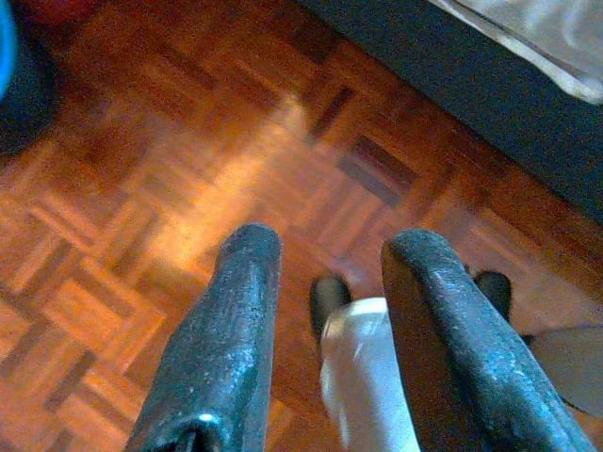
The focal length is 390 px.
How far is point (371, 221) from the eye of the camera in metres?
0.666

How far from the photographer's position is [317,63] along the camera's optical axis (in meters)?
0.674

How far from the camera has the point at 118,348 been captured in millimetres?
660

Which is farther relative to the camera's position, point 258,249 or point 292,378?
point 292,378

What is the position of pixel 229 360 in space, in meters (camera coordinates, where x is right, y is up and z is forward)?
(-0.011, -0.020, 0.056)

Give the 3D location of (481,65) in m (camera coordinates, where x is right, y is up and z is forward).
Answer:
(0.225, 0.199, 0.465)

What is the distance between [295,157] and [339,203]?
0.113m

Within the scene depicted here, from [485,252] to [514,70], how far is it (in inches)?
13.01

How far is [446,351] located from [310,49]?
70.0 cm

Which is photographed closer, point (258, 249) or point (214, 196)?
point (258, 249)

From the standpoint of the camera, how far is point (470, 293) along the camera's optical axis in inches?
2.73

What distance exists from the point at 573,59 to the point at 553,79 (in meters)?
0.035

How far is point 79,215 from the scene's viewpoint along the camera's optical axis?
0.678 meters

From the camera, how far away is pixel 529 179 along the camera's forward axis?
658 millimetres

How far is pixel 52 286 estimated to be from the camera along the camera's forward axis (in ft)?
2.202

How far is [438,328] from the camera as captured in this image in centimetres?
6.5

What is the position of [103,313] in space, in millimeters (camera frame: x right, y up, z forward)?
(-348, -154, 665)

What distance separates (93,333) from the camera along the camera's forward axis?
66.3cm

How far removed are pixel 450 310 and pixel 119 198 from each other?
70.9cm

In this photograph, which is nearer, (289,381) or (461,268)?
(461,268)

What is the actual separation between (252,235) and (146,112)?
0.684 meters
